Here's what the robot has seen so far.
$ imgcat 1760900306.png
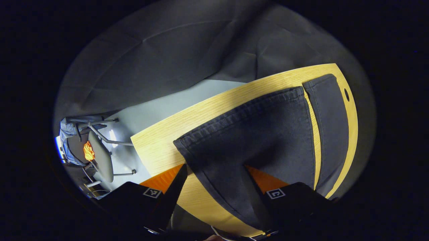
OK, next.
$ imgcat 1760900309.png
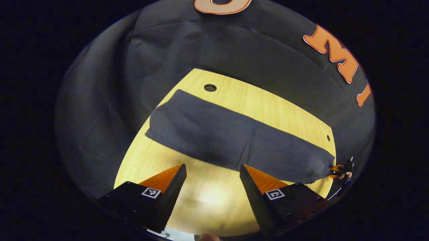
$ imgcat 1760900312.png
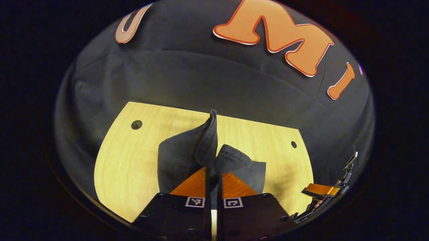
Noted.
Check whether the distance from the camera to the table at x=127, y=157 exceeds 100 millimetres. yes
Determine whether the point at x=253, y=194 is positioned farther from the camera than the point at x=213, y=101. no
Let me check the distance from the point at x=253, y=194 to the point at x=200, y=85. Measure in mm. Close to 375 millimetres.
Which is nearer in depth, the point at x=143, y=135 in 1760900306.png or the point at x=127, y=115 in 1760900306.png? The point at x=143, y=135 in 1760900306.png is closer to the camera.
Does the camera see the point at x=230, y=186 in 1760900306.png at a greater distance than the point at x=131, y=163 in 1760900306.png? no
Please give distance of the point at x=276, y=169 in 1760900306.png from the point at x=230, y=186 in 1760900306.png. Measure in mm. About 76 millimetres.
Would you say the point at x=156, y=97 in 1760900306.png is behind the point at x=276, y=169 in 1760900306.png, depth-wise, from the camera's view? yes
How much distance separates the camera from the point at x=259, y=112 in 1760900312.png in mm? Maybe 488 millimetres.
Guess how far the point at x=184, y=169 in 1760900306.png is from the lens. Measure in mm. Roughly 132 millimetres.
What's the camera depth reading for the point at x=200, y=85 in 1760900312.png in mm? 361 millimetres, roughly.
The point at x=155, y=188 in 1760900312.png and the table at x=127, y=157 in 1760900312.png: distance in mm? Estimated: 174 millimetres.
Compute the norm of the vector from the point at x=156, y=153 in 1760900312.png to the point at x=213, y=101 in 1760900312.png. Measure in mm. About 329 millimetres.
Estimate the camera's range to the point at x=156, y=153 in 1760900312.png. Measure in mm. The camera is 347 millimetres from the point at x=156, y=153 in 1760900312.png.
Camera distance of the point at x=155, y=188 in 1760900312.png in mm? About 254 millimetres from the camera.
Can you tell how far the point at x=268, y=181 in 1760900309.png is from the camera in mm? It's roughly 86 millimetres from the lens.
